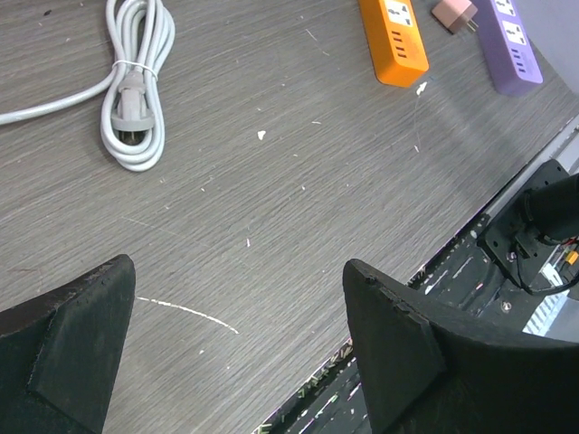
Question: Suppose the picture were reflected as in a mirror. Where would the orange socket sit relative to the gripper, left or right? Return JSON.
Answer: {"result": "left"}

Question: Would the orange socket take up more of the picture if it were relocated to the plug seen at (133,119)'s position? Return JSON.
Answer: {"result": "yes"}

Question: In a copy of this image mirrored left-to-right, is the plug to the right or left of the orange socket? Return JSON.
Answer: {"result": "right"}

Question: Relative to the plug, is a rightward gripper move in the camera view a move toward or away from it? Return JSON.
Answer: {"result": "away from"}

